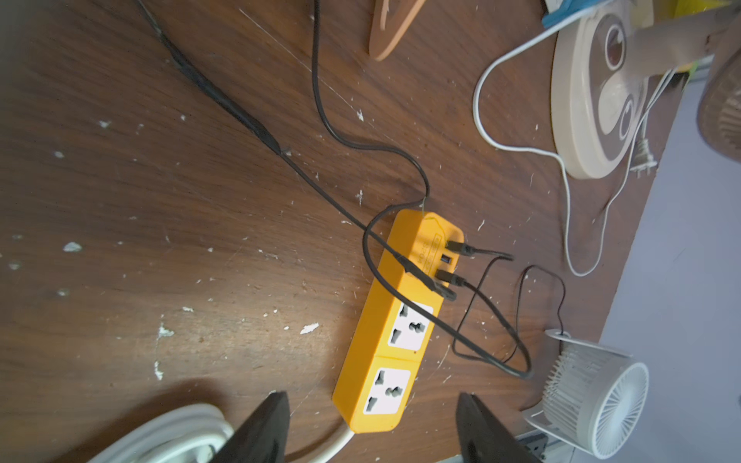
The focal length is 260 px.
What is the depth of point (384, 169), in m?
0.199
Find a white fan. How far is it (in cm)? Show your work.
Pixel: (587, 410)
Endpoints: (546, 383), (639, 414)
Size in the image = sqrt((639 - 546)^2 + (414 - 383)^2) = 98 px
Real size: about 12.2 cm
Distance = focal length * real size / size in the image = 260 * 12.2 / 98 = 32.4 cm
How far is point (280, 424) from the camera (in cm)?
8.4
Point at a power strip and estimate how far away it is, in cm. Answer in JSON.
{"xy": [376, 378], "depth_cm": 18.8}
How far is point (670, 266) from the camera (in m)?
0.488
